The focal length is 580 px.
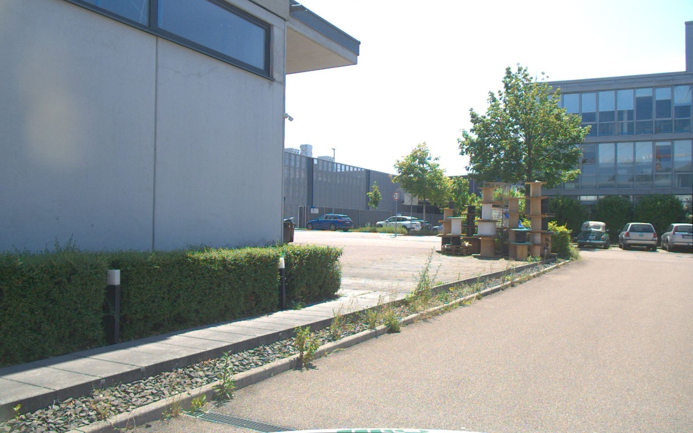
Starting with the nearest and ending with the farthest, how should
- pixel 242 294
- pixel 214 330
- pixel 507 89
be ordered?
pixel 214 330 < pixel 242 294 < pixel 507 89

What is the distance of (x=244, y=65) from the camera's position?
9741mm

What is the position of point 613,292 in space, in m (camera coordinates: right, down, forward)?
(5.80, 1.68, 12.93)

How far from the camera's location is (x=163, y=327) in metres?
6.78

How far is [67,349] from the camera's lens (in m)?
5.50

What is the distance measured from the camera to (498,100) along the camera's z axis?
37104mm

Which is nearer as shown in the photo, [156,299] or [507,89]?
[156,299]

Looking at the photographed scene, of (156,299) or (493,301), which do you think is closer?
(156,299)

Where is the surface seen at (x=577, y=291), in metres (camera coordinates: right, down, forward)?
(5.13, 1.69, 13.25)

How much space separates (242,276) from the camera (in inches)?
304

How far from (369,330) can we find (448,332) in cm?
114

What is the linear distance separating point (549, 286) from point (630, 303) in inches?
122

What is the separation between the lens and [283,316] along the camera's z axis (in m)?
8.01

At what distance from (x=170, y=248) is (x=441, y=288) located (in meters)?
5.35

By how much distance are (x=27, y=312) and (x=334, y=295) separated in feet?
18.0

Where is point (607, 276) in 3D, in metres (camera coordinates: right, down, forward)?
(7.34, 1.75, 16.76)

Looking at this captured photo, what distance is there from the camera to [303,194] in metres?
75.8

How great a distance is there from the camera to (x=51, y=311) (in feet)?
17.5

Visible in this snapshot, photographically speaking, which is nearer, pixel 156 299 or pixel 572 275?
pixel 156 299

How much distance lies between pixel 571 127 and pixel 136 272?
33777 millimetres

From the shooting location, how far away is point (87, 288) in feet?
18.4

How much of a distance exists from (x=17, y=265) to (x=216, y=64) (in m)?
4.87

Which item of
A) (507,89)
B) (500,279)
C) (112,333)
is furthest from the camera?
(507,89)
